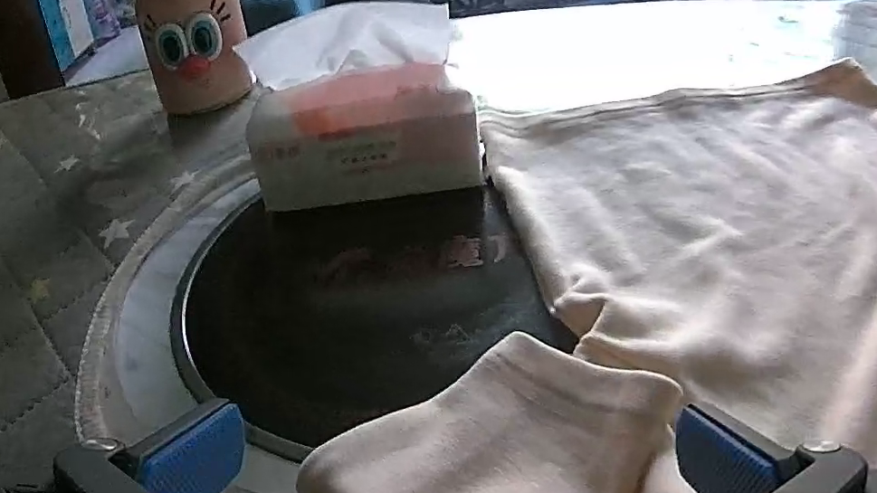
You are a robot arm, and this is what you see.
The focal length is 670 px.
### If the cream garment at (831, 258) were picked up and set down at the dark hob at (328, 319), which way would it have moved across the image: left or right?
left

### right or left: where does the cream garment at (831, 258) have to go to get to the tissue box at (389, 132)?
left

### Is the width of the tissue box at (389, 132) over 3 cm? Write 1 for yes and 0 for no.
1

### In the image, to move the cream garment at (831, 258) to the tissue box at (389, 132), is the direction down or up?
up

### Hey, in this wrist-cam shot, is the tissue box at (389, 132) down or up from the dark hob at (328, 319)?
up

